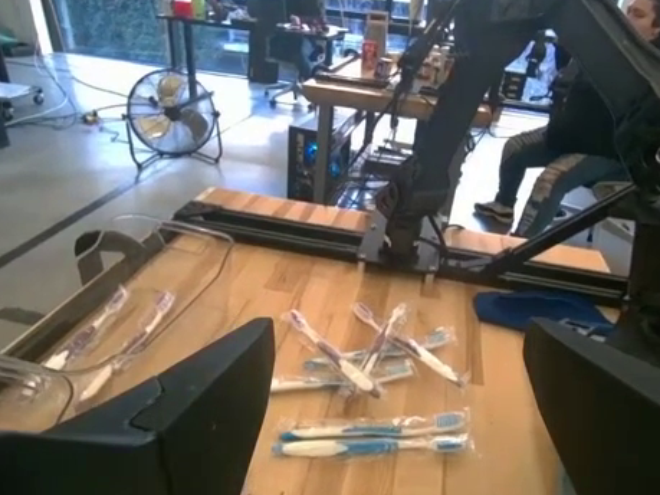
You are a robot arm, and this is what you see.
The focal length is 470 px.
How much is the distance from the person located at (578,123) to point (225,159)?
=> 2463 millimeters
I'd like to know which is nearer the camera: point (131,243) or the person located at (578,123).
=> point (131,243)
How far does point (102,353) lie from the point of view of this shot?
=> 533 millimeters
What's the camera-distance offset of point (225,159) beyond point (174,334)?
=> 2971 millimeters
